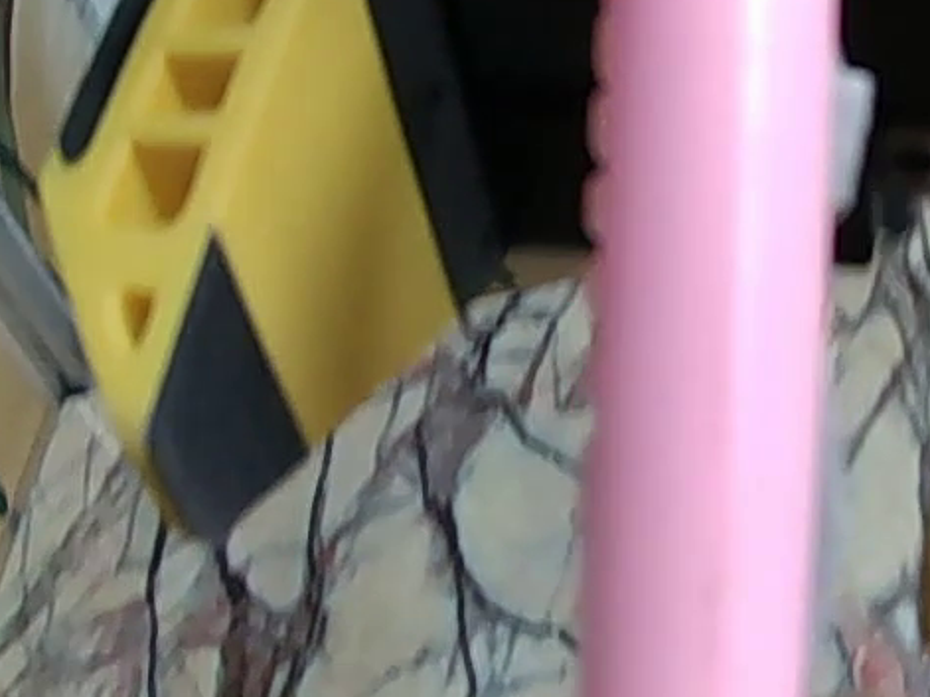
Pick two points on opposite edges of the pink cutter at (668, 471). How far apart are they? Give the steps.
True size ≈ 1.2 cm
Opposite edges: (587, 469), (818, 476)
Size in pixels = √((818 - 587)² + (476 - 469)²) = 231 px
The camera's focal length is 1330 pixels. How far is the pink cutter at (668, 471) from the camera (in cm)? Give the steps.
Depth = focal length · true size / size in pixels = 1330 · 1.2 / 231 = 6.9 cm
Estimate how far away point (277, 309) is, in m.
0.118
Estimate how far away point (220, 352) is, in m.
0.109
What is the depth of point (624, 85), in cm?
6.9
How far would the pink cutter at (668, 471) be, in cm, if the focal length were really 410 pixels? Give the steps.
Depth = focal length · true size / size in pixels = 410 · 1.2 / 231 = 2.1 cm
